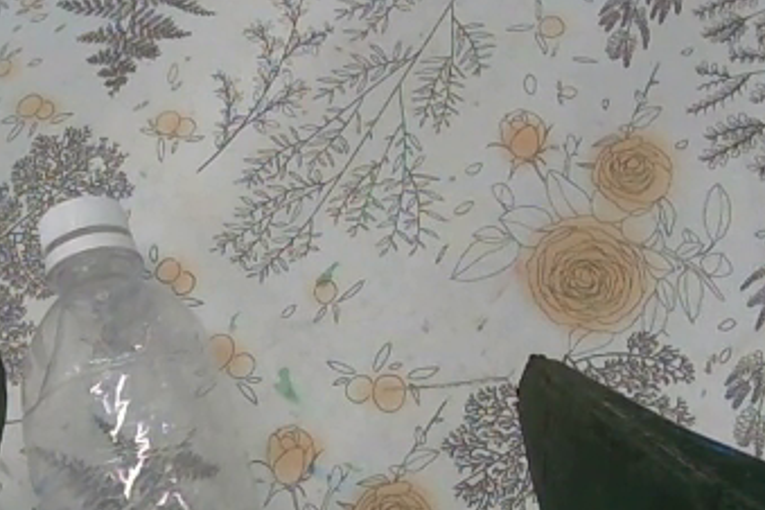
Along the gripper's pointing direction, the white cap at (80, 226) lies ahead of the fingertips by 111 millimeters.
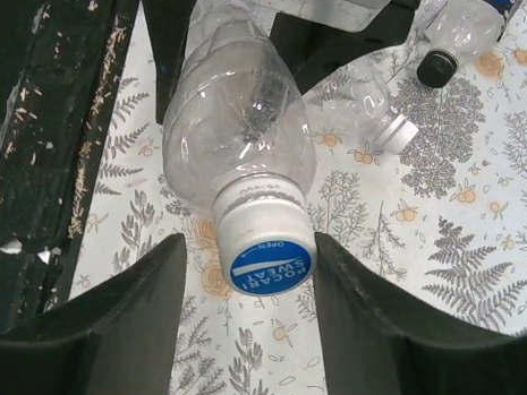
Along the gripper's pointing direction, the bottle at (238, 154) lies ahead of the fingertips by 22 millimeters.
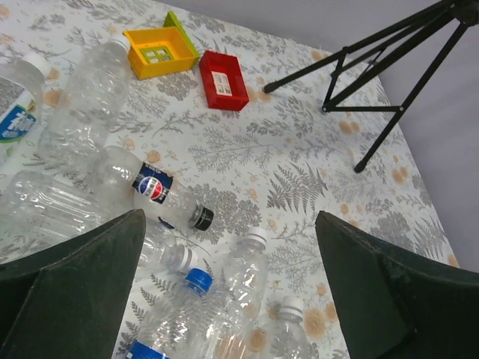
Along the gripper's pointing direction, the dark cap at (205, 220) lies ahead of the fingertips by 122 millimeters.
